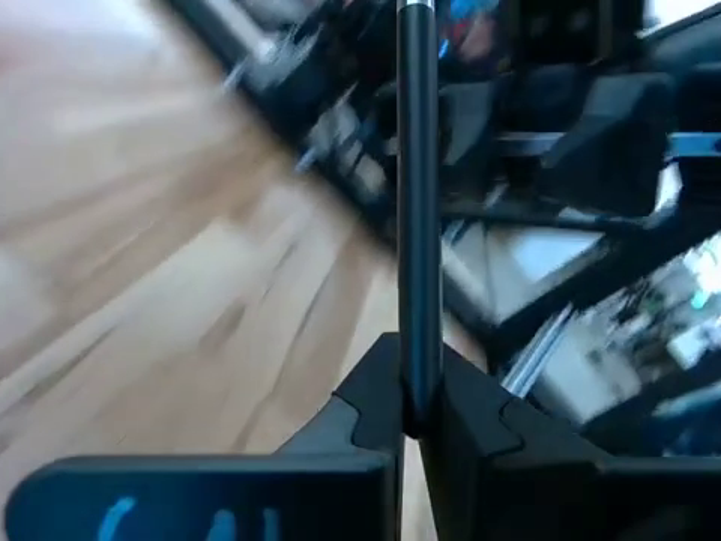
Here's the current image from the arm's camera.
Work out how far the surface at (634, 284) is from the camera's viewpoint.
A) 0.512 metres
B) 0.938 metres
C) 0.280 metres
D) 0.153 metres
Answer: A
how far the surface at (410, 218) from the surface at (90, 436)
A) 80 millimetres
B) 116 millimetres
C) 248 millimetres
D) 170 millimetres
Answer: D
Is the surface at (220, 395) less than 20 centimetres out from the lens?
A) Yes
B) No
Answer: B
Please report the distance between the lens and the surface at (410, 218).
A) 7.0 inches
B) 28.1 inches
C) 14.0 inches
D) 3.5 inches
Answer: D
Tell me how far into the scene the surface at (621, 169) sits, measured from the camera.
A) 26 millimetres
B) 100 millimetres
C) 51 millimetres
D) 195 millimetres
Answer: D
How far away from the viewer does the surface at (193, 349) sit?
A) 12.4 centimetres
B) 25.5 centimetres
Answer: B
